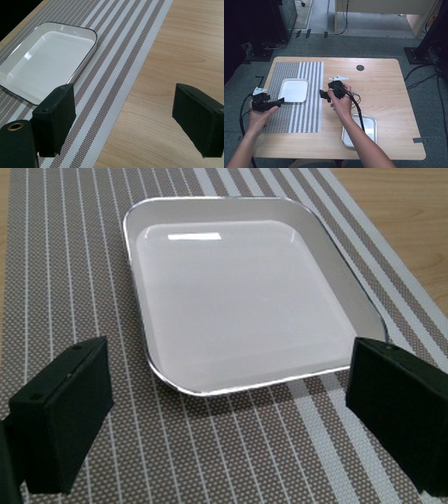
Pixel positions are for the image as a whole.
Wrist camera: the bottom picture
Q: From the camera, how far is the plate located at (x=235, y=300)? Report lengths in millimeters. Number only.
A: 206
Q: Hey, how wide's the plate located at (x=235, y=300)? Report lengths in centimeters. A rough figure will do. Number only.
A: 15
